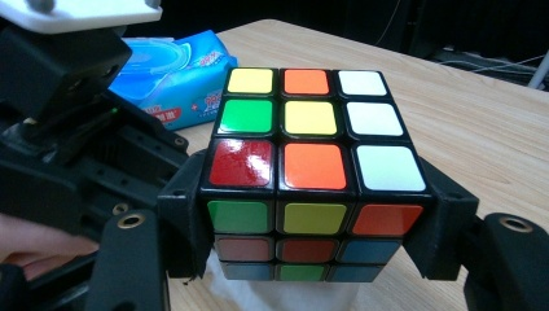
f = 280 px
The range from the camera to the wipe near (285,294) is 5.4 in.
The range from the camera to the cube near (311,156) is 3.0 in.
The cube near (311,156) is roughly 2.3 in across.
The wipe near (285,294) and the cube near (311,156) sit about 3.6 in from each other.
